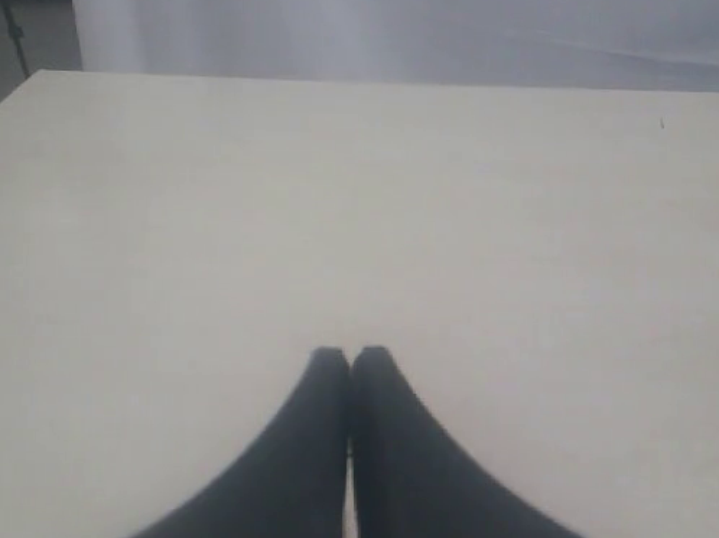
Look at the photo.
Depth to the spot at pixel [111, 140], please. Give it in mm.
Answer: 570 mm.
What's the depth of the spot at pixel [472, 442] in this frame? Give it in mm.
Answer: 334 mm.
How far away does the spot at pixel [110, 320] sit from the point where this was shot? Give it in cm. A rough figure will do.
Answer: 40 cm.
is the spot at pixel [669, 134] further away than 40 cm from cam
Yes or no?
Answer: Yes.
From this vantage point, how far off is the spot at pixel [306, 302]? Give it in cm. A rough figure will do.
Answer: 41 cm.
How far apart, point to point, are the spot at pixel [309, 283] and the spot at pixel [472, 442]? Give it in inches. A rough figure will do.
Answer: 6 in.
